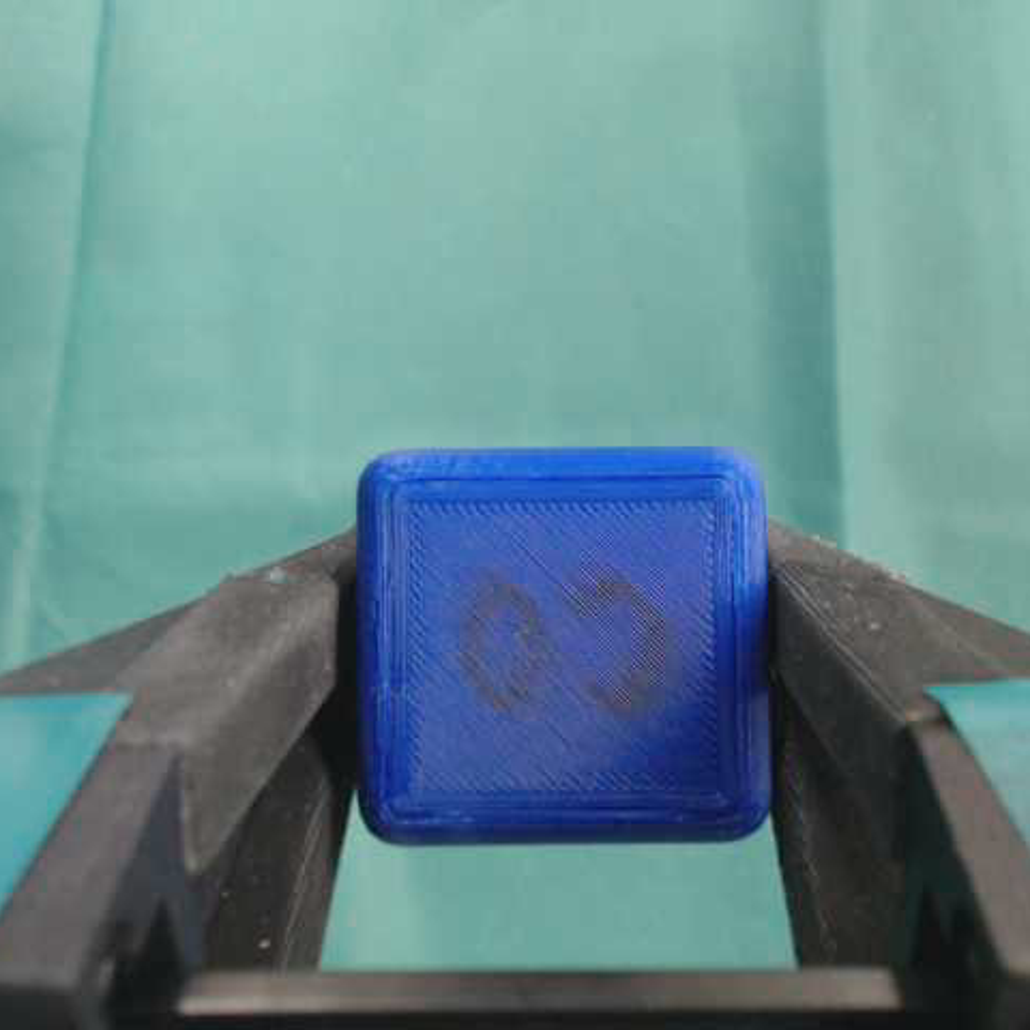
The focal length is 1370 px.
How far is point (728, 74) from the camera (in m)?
0.461
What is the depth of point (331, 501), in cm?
43.1
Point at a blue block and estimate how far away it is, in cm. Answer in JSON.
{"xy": [565, 601], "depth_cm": 14.1}
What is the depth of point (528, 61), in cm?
46.3
